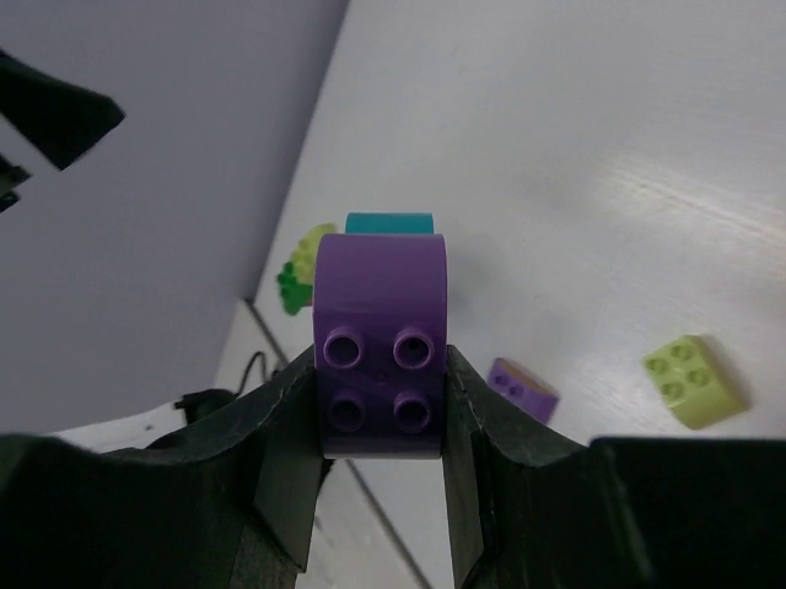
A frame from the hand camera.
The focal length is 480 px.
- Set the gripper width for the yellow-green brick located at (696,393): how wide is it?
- I'd estimate 34 mm.
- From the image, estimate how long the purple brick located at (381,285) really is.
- It comes to about 56 mm.
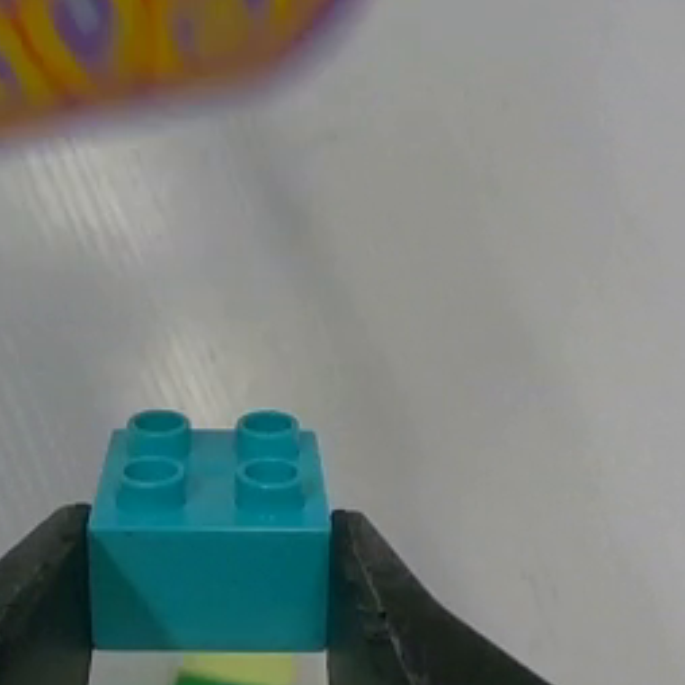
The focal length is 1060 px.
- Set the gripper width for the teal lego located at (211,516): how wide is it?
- I'd estimate 31 mm.
